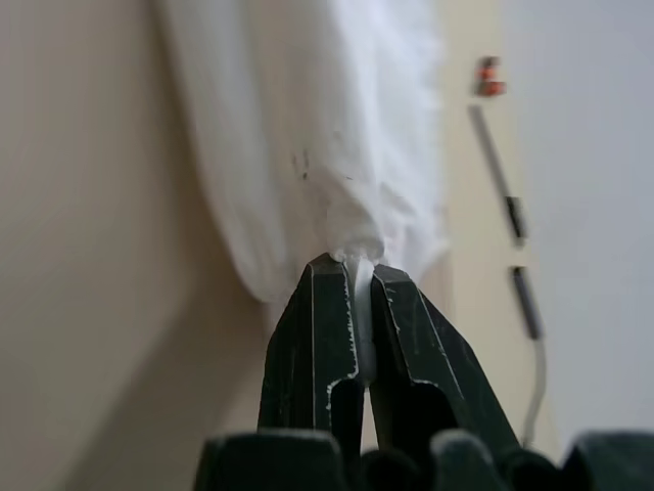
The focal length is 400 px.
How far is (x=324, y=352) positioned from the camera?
0.061 m

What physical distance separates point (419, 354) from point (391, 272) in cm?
2.0

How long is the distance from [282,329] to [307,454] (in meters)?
0.023

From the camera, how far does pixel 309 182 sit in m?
0.087

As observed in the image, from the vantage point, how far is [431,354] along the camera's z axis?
63 mm

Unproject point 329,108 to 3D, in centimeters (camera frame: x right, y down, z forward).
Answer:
(0.2, -2.8, 8.4)

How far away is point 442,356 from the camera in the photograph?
2.49 inches

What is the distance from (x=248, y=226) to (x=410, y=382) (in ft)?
0.185

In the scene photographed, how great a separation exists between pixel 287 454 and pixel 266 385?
15mm

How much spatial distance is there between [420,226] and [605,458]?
0.264 ft

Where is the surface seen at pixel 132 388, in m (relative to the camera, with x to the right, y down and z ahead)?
(-0.044, 0.033, 0.092)

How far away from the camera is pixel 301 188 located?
0.089m

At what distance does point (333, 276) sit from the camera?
0.075 m

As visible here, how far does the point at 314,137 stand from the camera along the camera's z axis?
0.085 metres

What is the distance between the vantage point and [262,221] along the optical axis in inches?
3.87

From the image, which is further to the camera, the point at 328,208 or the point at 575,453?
the point at 328,208

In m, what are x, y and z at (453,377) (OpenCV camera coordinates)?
(0.020, 0.020, 0.060)

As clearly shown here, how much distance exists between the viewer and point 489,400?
0.195 ft

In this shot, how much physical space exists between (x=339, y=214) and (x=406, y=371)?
0.036 meters

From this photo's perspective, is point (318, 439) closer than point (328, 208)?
Yes
